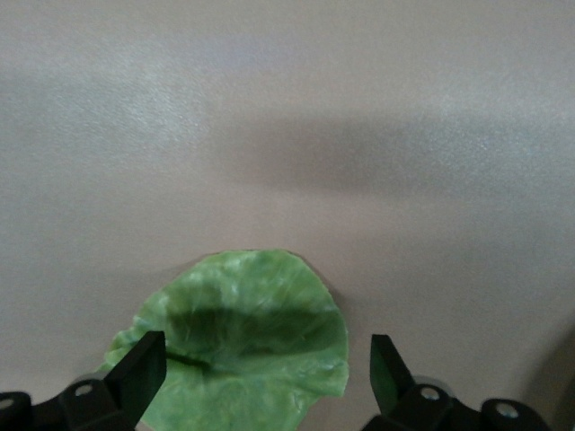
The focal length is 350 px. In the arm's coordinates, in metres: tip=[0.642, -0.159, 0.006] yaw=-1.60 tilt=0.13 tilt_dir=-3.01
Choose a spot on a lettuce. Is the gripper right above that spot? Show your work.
Lettuce: pixel (243, 340)
Spot straight below the gripper: (268, 349)
Gap right in the image ≈ -0.011 m
Gap up in the image ≈ 0.005 m
Image right, in the arm's axes = (cos(yaw), sin(yaw)) = (cos(-1.60), sin(-1.60)) = (-0.029, -1.000)
Image up, in the arm's axes = (-sin(yaw), cos(yaw)) = (1.000, -0.029)
Move = gap right * image right + gap up * image up = -0.011 * (-0.029, -1.000) + 0.005 * (1.000, -0.029) = (0.005, 0.011) m
Target = tip + move = (0.642, -0.159) + (0.005, 0.011) = (0.647, -0.148) m
Distance to move = sqrt(0.005^2 + 0.011^2) = 0.012 m
Lined up (within 0.02 m)? 0.012 < 0.02, so yes
